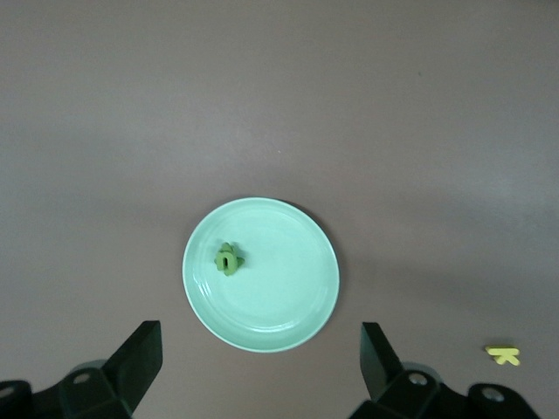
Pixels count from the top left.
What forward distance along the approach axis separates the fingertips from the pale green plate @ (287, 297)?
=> 10.8 in
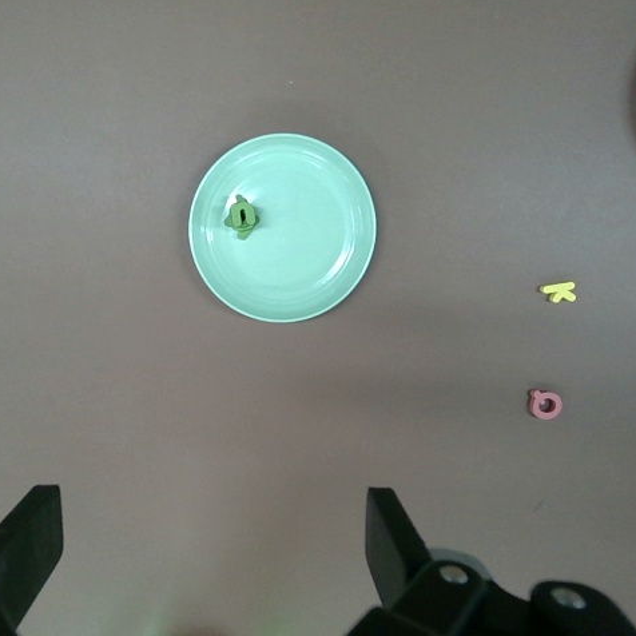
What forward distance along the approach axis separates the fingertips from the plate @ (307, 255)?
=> 16.7 in
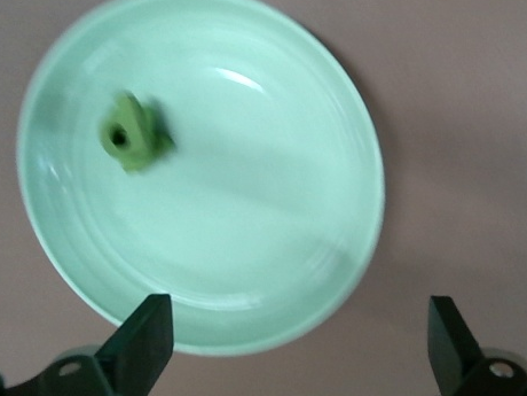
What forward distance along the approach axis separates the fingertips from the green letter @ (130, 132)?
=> 2.8 in
